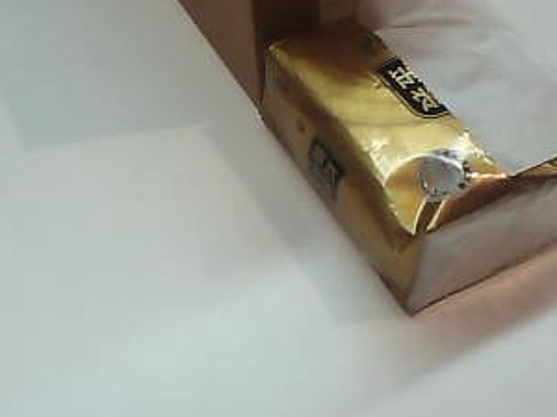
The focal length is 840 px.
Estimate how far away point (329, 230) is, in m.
0.404
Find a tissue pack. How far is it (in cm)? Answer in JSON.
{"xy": [413, 188], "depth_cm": 34.5}
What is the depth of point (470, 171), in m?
0.339
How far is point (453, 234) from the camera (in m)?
0.341
